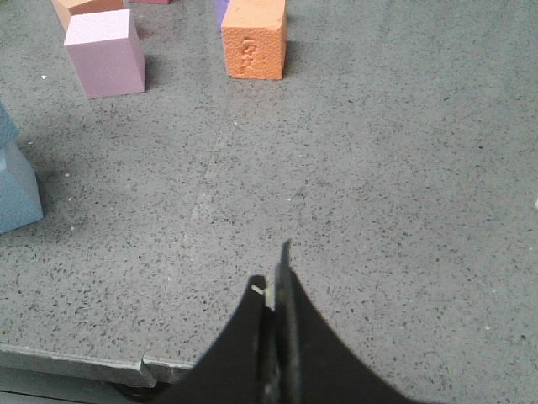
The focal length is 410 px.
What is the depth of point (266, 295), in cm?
9.9
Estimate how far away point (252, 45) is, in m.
0.421
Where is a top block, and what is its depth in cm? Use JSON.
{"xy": [255, 29], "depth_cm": 40.7}
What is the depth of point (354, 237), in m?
0.311
